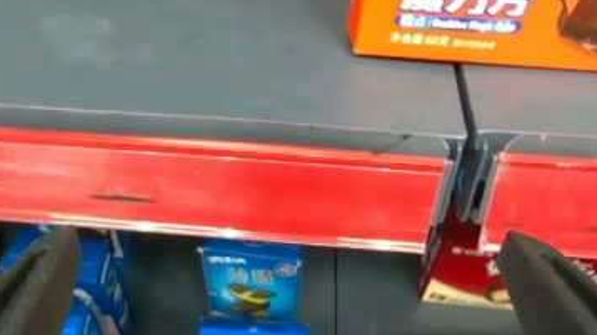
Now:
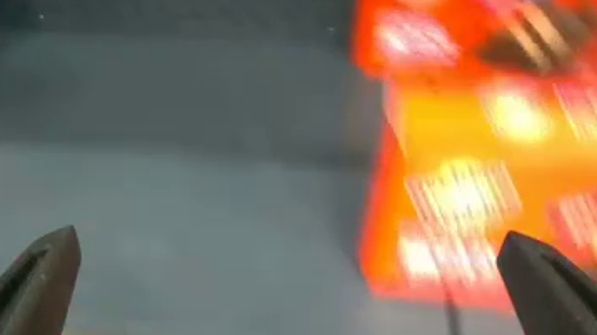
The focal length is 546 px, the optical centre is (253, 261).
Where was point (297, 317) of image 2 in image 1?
[265, 85]
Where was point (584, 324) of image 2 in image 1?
on the gripper
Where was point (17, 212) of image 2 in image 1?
out of view
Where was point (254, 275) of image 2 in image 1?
[211, 48]
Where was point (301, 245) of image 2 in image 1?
[268, 20]
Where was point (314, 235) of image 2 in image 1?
[284, 10]
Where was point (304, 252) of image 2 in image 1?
[272, 25]
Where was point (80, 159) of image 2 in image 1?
out of view
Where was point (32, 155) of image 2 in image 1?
out of view
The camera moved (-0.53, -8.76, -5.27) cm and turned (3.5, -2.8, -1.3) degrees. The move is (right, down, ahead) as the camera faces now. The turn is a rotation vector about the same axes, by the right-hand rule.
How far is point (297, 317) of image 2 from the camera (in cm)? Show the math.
In image 1: (265, 85)
Lens distortion: small
With the camera's turn undone = (265, 85) rotated by (-3.5, 2.8, 1.3) degrees = (295, 121)
Parallax in y = 121 − 317 = -196 px
Pixels from centre = 121 − 261 = -140 px
Depth = (focal length × move down − pixels from centre × move ahead) / parallax = (546 × (-8.76) − (-140) × (-5.27)) / (-196) = (-4782.96 − 737.8) / (-196) = -5520.76 / (-196) = 28.2 cm
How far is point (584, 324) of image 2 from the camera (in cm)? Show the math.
In image 1: it moves with the camera, so can't triangulate
Depth ≈ 9.3 cm
